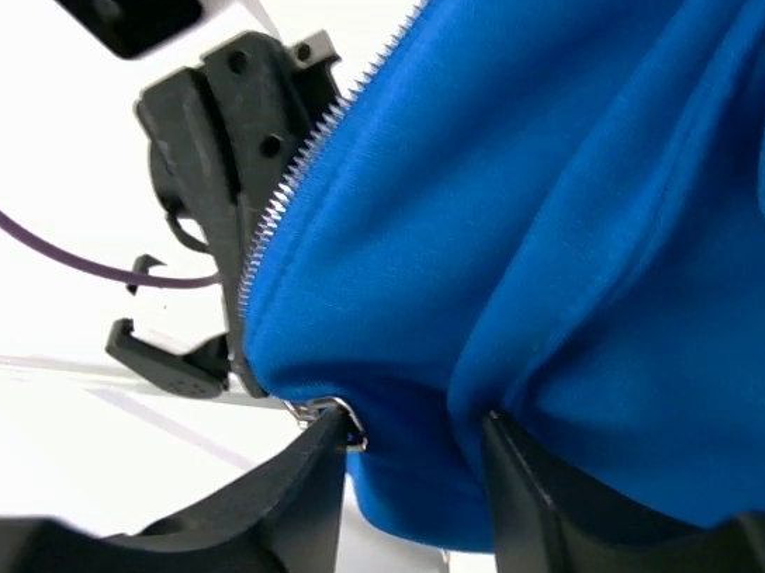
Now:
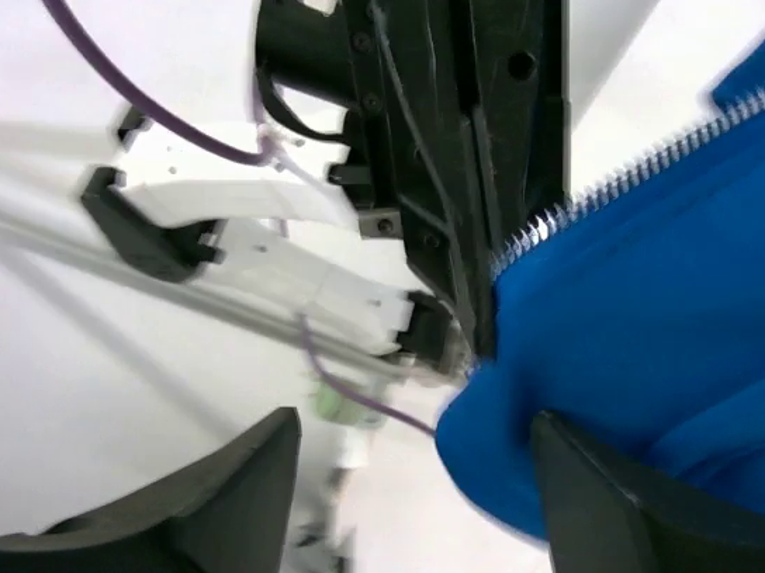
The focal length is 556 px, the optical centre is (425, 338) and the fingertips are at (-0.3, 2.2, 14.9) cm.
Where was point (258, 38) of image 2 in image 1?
[159, 193]
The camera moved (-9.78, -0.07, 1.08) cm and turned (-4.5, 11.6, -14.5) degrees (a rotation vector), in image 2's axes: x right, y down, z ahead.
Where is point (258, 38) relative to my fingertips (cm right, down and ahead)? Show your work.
Match in image 1: (159, 193)
Lens distortion: small
Corrected for the turn = (159, 193) rotated by (4.5, -11.6, 14.5) degrees = (54, 36)
Parallax in x = 54 - 258 = -204 px
Pixels from centre = 54 - 425 = -371 px
Depth = (focal length · move right - pixels from centre · move ahead) / parallax = (556 · (-9.78) - (-371) · 1.08) / (-204) = (-5437.68 - (-400.68)) / (-204) = -5037 / (-204) = 24.7 cm
Right of the camera ≈ -7.5 cm
Down from the camera ≈ -13.5 cm
Offset = (right, down, depth) - fingertips = (-7.5, -13.5, 24.7) - (-0.3, 2.2, 14.9) = (-7.2, -15.7, 9.8) cm
If I closed now, would that point be between the fingertips? no
